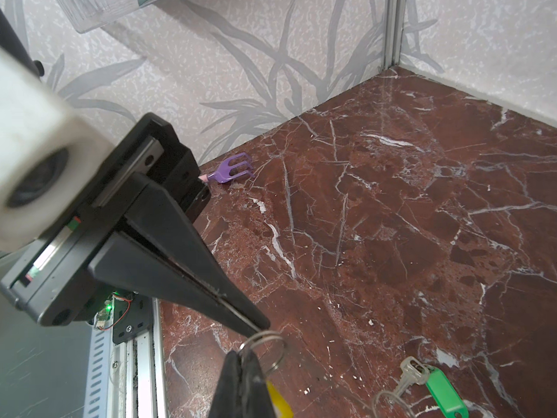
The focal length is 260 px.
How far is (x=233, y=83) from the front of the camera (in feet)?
2.114

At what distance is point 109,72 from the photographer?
517 mm

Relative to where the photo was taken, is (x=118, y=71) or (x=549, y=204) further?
(x=118, y=71)

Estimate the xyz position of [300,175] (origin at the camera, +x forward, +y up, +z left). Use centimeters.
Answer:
(55.6, 6.4, -4.1)

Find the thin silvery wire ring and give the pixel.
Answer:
[265,333]

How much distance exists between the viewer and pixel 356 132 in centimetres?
60.4

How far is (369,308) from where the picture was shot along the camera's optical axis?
0.370 metres

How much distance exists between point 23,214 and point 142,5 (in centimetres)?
50.1

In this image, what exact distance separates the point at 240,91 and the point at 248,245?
394mm

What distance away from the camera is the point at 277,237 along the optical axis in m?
0.472

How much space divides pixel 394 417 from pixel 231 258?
29.1 centimetres

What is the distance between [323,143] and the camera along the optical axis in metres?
0.605

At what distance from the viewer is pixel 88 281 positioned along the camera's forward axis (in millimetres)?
104

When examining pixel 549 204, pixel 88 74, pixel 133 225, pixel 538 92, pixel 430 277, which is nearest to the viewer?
pixel 133 225

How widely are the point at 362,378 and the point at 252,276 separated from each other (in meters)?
0.196

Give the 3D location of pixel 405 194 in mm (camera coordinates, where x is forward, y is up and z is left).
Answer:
(475, 22, -206)

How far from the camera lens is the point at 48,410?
1.145 ft

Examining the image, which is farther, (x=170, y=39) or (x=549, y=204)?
(x=170, y=39)
